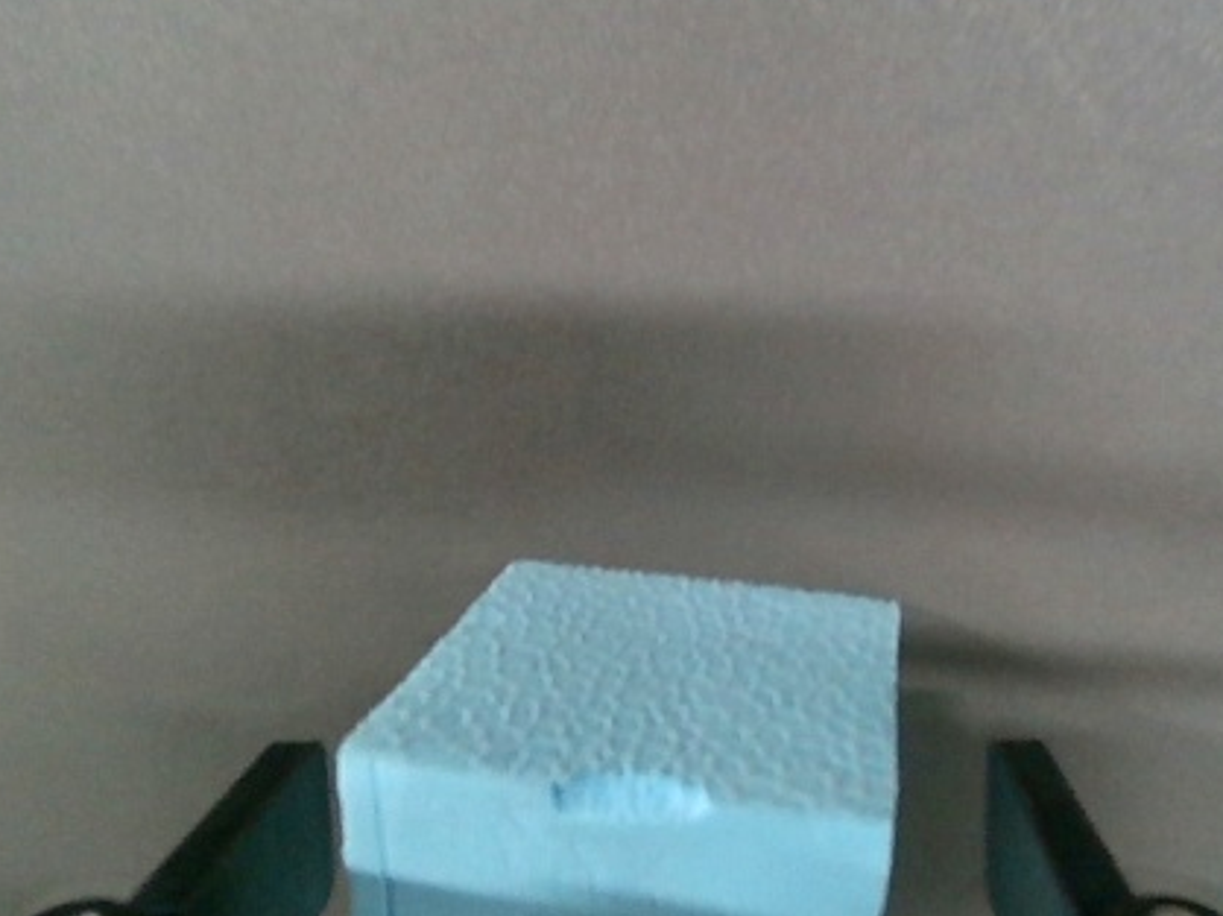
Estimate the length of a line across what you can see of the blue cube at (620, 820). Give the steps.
Actual span ~ 5.7 cm
Edge pixels: (340, 820), (893, 820)
Span in the image = 893 - 340 = 553 px
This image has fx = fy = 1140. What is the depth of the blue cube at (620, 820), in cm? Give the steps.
Depth = focal length * actual span / span in the image = 1140 * 5.7 / 553 = 11.8 cm
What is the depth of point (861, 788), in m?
0.116
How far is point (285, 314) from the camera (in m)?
0.169
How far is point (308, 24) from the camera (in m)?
0.160
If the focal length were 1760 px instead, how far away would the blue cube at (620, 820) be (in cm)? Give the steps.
Depth = focal length * actual span / span in the image = 1760 * 5.7 / 553 = 18.1 cm
